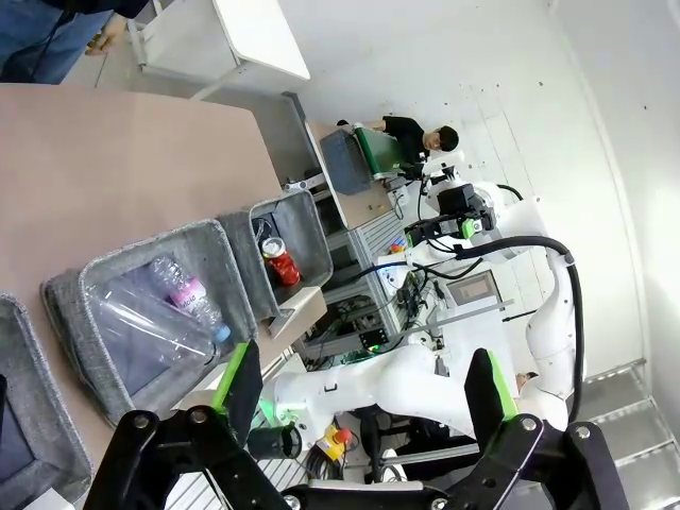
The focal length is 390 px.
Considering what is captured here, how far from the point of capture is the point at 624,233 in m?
2.550

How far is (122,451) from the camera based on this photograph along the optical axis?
0.078m

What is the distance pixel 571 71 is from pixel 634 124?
66.6cm

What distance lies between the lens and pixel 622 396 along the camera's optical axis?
2.922 meters

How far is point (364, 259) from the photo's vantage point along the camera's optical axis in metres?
1.949

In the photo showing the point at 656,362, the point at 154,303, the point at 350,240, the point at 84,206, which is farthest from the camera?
the point at 656,362

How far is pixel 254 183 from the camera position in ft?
3.023

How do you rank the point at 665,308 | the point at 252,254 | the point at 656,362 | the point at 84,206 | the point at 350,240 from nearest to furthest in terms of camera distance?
1. the point at 84,206
2. the point at 252,254
3. the point at 350,240
4. the point at 665,308
5. the point at 656,362

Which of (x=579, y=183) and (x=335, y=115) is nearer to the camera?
(x=579, y=183)

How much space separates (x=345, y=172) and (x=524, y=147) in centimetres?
162.0

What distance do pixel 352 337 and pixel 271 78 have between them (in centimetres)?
204.9

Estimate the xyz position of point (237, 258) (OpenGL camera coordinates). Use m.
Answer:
(-0.189, 0.004, -0.693)

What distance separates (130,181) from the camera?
572 mm

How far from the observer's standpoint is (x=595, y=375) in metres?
3.094

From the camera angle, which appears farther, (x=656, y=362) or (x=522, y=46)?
(x=656, y=362)

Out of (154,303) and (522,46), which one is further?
(522,46)

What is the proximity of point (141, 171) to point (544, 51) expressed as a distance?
2.874m

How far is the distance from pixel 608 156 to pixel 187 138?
297.5 centimetres

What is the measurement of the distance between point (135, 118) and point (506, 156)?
106.84 inches

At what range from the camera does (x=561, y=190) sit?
264.0 cm

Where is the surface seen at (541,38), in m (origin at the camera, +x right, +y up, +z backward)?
(1.492, 1.647, -2.250)

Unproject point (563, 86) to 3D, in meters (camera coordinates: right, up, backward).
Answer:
(1.672, 1.304, -2.340)

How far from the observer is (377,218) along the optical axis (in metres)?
2.260
